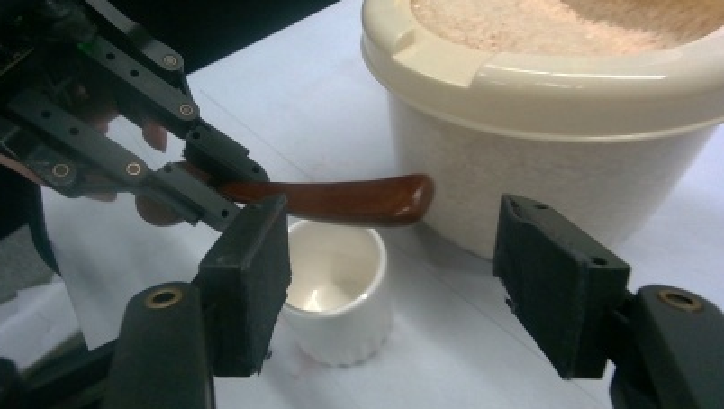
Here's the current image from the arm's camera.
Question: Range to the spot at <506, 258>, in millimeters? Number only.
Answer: 96

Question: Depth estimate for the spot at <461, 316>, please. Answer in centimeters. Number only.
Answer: 24.2

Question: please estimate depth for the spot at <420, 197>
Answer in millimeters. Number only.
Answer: 93

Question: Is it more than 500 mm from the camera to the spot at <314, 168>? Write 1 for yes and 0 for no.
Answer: 0

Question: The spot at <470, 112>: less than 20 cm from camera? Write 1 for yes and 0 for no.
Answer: 1

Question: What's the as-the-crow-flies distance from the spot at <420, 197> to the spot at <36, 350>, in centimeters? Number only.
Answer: 114.4

